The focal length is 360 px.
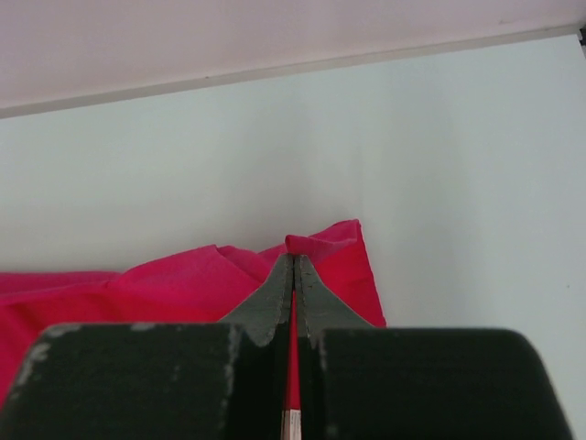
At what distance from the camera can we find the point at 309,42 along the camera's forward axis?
42.9 centimetres

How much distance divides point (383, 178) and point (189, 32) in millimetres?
275

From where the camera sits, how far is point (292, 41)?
42.6 cm

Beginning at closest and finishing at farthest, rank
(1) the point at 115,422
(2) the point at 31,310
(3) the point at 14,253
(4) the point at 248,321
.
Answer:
(1) the point at 115,422, (4) the point at 248,321, (2) the point at 31,310, (3) the point at 14,253

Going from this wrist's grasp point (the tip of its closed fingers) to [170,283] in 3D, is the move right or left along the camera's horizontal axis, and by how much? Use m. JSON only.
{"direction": "left", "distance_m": 0.120}

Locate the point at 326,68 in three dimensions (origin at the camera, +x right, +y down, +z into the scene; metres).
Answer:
(0.036, -0.192, 0.444)

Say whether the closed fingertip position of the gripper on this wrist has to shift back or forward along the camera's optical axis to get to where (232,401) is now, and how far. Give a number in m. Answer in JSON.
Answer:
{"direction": "back", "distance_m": 0.115}

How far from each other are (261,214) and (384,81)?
8.35 inches

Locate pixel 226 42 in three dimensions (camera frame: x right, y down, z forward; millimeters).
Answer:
(-84, -214, 422)

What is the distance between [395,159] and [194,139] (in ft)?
0.779

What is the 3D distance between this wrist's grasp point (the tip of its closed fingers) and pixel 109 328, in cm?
11.6

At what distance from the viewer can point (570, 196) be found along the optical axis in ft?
1.130

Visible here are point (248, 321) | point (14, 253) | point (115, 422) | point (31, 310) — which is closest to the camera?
point (115, 422)

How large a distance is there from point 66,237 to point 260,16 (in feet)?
1.112

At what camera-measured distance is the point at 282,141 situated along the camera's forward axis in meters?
0.414

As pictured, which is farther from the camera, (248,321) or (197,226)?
(197,226)

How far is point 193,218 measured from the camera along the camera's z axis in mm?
401

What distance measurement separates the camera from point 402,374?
0.032 meters

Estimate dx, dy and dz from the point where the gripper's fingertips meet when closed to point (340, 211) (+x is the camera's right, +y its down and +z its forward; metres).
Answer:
(0.046, -0.029, 0.227)

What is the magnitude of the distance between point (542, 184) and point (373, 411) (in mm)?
404

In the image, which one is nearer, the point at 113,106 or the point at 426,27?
the point at 426,27

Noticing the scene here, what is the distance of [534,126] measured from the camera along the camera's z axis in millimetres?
373

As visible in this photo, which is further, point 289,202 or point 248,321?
point 289,202

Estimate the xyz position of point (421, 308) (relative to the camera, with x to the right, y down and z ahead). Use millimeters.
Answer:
(116, 80, 334)

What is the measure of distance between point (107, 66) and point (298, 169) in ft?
0.921

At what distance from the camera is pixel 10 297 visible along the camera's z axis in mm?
371

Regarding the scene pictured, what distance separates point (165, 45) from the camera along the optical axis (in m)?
0.421
